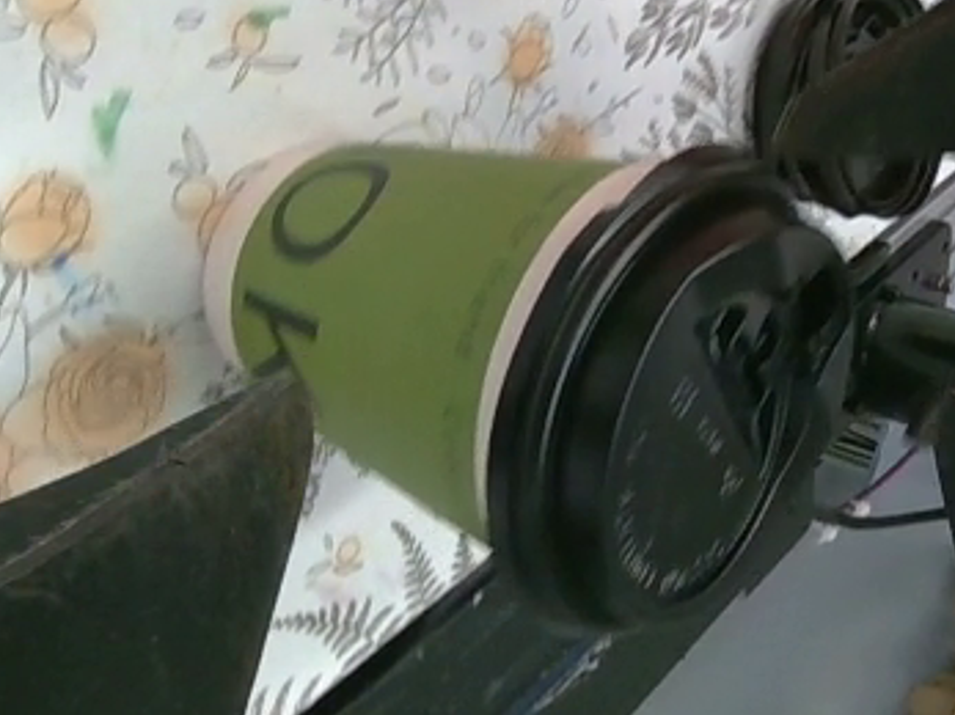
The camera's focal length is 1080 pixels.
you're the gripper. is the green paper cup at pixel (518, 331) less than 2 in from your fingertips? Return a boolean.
true
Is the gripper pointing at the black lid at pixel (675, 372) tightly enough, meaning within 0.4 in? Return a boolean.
false
